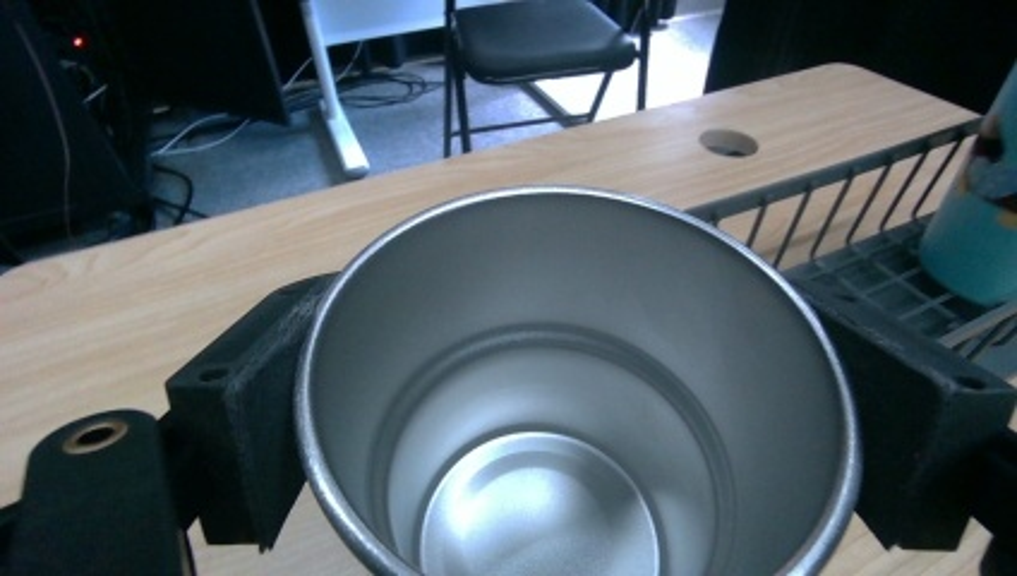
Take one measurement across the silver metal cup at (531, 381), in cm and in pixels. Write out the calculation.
True span ≈ 7.4 cm
Edges: (298, 381), (845, 381)
Span in the image = 845 - 298 = 547 px
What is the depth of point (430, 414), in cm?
10.1
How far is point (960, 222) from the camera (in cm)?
24.7
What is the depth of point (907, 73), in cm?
118.8
